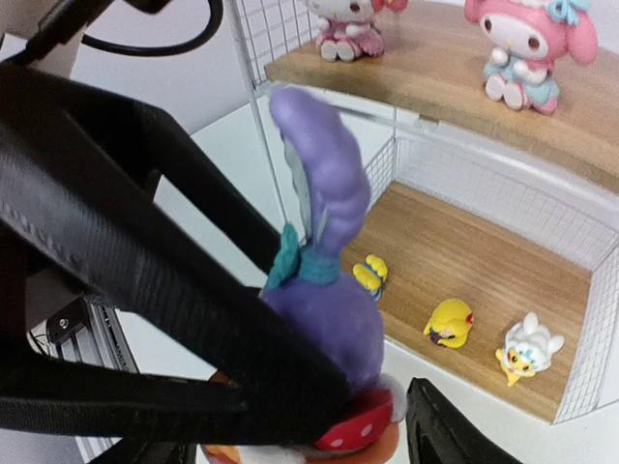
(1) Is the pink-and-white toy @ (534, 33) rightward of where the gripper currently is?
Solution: Yes
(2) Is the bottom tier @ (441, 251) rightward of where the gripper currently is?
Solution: Yes
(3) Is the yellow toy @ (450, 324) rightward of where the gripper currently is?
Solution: Yes
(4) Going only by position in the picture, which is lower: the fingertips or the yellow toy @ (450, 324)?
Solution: The fingertips
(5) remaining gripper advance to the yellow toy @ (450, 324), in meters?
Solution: Around 0.126 meters
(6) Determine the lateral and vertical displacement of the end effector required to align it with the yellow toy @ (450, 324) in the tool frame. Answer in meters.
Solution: Right 0.123 meters, down 0.089 meters
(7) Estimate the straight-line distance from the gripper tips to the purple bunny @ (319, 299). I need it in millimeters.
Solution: Around 43 millimeters
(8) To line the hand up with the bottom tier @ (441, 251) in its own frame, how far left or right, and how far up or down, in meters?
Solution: Right 0.158 meters, down 0.085 meters
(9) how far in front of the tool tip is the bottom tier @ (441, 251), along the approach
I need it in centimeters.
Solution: Around 23.9 centimeters
